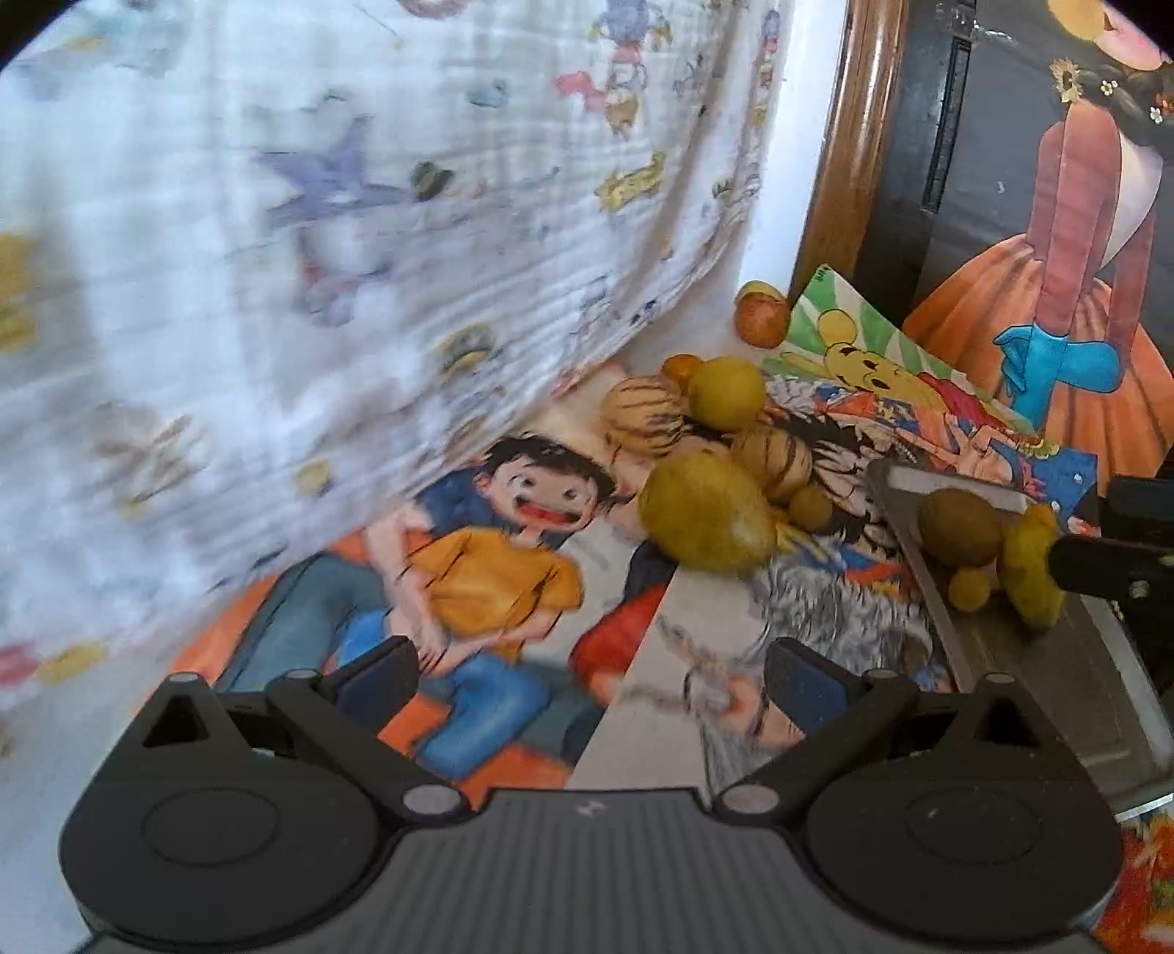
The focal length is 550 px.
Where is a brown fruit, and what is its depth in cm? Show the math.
Pixel: (776, 459)
Endpoints: (751, 429), (800, 487)
Size in pixels = sqrt((800 - 751)^2 + (487 - 429)^2) = 76 px
Real size: about 4.6 cm
Distance from the camera = focal length * real size / size in pixels = 550 * 4.6 / 76 = 33.3 cm
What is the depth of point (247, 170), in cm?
10.1
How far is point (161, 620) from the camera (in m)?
0.140
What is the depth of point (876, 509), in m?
0.345
